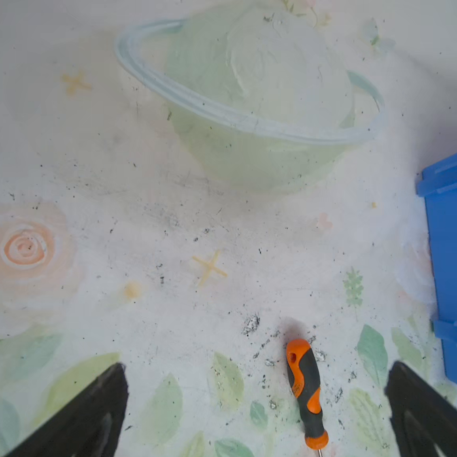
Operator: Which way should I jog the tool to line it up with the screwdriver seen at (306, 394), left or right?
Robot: My answer: right.
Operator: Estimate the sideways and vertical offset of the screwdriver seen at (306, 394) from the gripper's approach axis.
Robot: The gripper should go 3.9cm to the right and 11.7cm down.
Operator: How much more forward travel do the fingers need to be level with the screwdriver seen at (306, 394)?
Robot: Close to 7.2cm.
